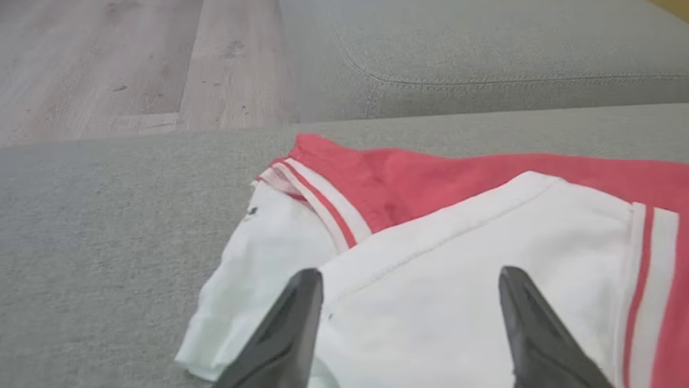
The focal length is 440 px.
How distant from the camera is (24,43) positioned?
1410mm

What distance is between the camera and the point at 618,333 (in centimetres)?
13.1

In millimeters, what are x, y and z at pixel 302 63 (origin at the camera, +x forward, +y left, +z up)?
(693, 58, 188)

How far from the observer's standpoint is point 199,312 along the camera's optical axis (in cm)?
16.0

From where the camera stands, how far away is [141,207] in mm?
233

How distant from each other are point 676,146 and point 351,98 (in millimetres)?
312

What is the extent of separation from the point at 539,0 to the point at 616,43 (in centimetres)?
12.2

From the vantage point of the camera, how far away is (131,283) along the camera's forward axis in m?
0.187

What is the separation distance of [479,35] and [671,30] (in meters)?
0.298

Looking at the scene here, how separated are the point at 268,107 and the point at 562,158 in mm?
955

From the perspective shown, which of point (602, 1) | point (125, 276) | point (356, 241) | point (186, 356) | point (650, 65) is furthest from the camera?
point (602, 1)

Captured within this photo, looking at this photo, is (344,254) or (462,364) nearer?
(462,364)

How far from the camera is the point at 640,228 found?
0.509ft

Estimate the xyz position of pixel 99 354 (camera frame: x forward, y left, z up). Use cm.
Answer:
(16.0, 8.5, -5.6)

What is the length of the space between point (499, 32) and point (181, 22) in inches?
51.60

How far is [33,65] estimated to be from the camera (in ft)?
4.252

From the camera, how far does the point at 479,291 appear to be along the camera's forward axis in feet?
0.468

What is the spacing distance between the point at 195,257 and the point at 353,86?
0.330 metres

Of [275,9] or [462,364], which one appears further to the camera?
[275,9]

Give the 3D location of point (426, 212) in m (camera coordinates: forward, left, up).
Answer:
(0.192, -0.036, -0.008)

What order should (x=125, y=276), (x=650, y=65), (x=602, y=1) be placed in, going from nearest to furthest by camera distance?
(x=125, y=276)
(x=650, y=65)
(x=602, y=1)

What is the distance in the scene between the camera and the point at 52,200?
245 millimetres

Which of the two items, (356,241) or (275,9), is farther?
(275,9)
